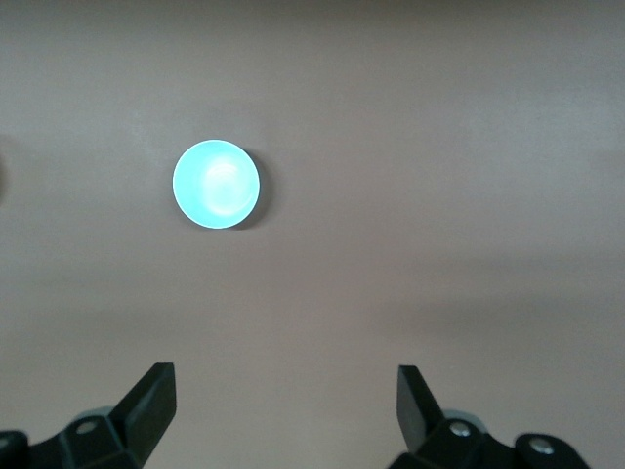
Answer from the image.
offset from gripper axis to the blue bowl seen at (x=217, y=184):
12.7 centimeters to the left, 9.0 centimeters up
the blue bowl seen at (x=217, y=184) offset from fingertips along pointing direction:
39.9 centimeters
